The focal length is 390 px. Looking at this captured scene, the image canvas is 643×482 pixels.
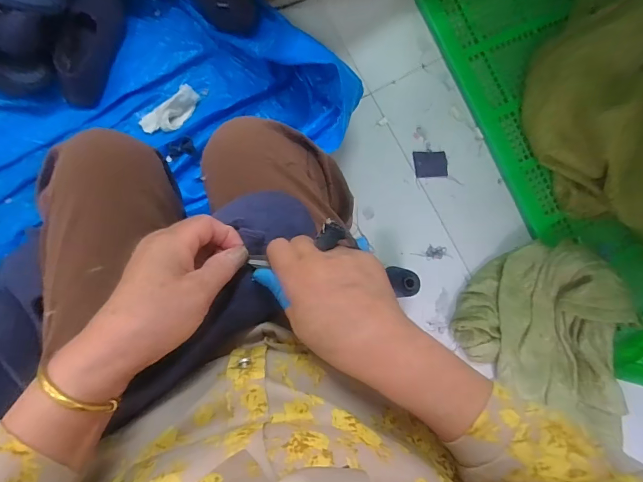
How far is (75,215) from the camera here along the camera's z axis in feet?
1.135

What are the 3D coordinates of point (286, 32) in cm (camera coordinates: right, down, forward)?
(-7.1, -42.3, 79.3)

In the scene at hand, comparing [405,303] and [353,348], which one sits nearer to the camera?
[353,348]

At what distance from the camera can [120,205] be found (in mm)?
358

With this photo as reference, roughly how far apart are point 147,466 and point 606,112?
97.7 cm

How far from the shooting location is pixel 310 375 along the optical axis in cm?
31.7

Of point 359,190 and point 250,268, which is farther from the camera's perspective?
point 359,190

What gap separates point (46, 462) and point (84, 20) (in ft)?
2.789

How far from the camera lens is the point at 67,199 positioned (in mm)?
349

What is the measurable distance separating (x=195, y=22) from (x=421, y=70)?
0.529m

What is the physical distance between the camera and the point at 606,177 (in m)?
0.850

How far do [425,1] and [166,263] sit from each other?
936 mm

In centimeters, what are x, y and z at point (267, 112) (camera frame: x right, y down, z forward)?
(-11.9, -28.7, 87.0)

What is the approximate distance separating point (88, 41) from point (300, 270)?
0.797 meters

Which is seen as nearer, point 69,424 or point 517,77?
point 69,424

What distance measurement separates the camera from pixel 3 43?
69.0 cm

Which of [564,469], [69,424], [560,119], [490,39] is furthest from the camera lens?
[490,39]

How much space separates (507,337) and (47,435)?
0.867 m

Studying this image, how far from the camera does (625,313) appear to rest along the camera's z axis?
808 millimetres

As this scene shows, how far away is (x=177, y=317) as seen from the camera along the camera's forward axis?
0.254 metres

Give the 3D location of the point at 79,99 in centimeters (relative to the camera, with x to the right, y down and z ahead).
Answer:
(-50.4, -29.3, 81.2)

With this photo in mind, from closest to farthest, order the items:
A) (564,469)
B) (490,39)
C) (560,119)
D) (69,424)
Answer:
1. (69,424)
2. (564,469)
3. (560,119)
4. (490,39)

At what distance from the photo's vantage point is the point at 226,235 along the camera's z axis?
31.4 cm
